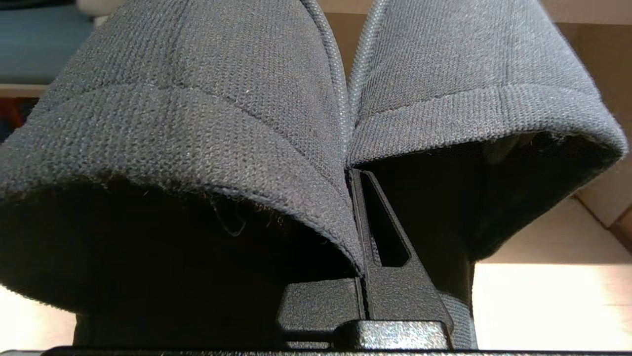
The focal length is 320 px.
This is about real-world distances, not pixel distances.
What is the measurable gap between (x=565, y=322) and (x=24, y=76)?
134.7cm

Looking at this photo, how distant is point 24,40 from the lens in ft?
2.140

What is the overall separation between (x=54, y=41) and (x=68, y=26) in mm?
56

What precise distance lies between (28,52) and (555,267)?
1.357 metres

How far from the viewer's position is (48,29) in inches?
26.78

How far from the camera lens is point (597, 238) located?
0.919 m

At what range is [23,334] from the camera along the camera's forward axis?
2.337 feet

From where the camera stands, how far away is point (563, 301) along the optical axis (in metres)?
0.779

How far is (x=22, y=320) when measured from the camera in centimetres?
73.4

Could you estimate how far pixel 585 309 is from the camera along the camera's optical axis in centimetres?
76.4

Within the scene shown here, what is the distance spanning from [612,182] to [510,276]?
50.2 centimetres

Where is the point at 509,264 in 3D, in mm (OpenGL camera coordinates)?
(519, -230, -854)

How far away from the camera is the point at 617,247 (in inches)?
35.30

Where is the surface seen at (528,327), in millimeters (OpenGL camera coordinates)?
(491, -343, -732)
